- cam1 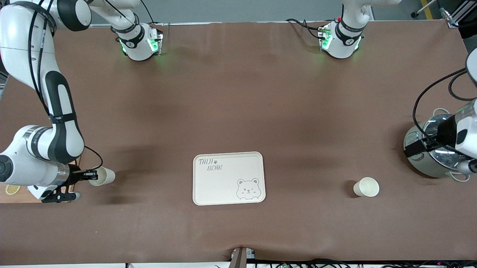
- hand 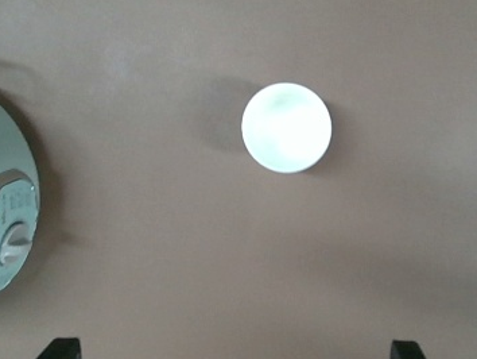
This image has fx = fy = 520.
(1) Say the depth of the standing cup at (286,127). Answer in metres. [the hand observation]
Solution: 0.464
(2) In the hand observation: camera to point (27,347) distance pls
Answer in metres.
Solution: 0.584
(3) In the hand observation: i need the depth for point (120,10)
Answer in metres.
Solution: 0.533
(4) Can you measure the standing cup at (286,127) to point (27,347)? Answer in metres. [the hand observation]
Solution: 0.375
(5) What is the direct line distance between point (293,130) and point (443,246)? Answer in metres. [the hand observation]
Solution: 0.215
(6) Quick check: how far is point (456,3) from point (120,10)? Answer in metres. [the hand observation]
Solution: 0.338
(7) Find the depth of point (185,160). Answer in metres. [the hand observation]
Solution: 0.546
